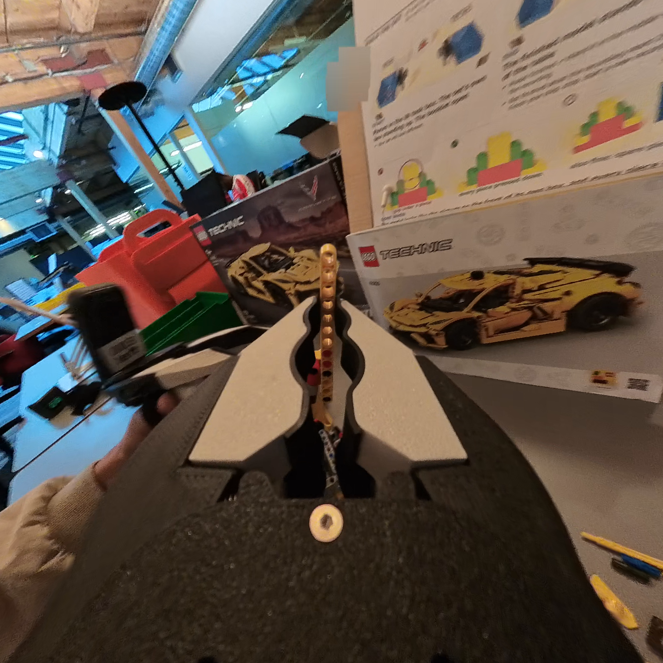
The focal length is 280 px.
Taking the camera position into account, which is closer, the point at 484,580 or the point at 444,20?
the point at 484,580

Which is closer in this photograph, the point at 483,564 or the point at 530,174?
the point at 483,564

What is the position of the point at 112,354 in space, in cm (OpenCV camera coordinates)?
(-21.0, 2.2, 26.6)

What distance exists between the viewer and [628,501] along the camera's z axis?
7.93 inches

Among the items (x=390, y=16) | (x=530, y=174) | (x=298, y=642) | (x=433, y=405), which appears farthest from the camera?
(x=390, y=16)

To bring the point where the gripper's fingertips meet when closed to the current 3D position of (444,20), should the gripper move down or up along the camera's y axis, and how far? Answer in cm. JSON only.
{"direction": "up", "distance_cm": 26.8}

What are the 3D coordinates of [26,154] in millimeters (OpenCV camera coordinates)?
(-5204, -3019, 4745)

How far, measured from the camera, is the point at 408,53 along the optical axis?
28.0cm

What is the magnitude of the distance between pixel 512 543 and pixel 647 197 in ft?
0.802

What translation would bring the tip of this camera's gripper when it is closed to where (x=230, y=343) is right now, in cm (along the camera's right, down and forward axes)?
(-9.1, 2.6, 10.2)

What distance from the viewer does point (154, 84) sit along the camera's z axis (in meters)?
4.949

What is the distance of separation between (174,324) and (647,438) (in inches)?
34.74

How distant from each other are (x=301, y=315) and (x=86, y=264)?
261.02 inches

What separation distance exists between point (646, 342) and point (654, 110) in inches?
6.60

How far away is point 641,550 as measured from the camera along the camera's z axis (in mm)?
182

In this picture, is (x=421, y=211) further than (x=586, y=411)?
Yes

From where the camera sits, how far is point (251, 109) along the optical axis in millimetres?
4337

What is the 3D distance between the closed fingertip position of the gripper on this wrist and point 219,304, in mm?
561

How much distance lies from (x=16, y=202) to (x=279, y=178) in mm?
4627

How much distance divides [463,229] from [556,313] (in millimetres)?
112

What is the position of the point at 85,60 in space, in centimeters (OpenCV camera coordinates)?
(-337.2, -372.3, 381.8)

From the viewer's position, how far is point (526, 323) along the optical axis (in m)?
0.268

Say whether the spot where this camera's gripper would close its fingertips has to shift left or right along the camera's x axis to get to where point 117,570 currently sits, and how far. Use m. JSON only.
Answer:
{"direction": "left", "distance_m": 0.035}

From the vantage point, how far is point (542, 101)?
226mm

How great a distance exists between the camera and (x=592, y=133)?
8.41 inches

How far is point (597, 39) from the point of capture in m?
0.199

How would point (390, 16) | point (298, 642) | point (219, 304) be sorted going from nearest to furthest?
point (298, 642) → point (390, 16) → point (219, 304)
